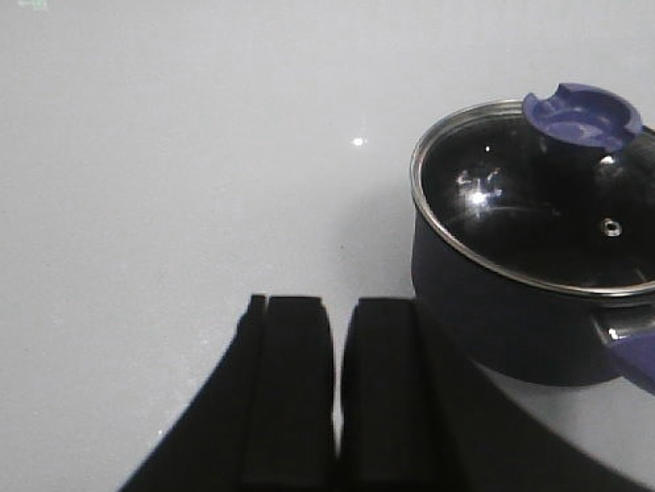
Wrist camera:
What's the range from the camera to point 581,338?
Roughly 335 mm.

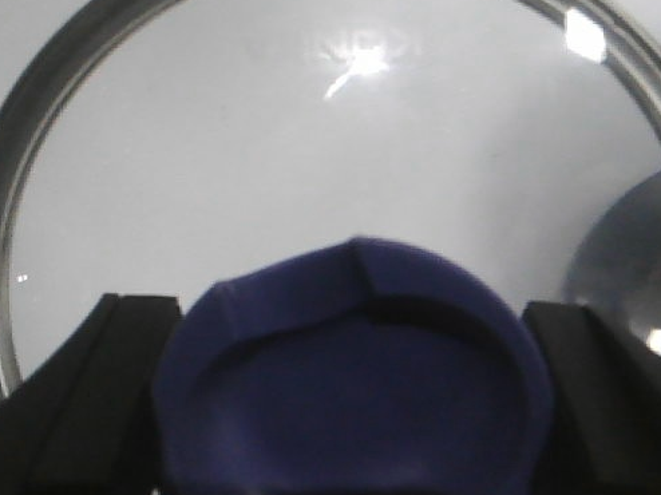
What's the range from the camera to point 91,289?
Roughly 314 mm.

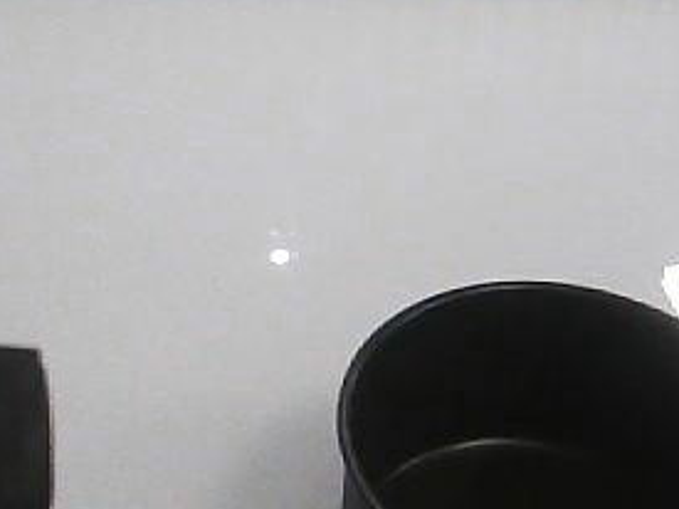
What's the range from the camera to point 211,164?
Roughly 731 mm.

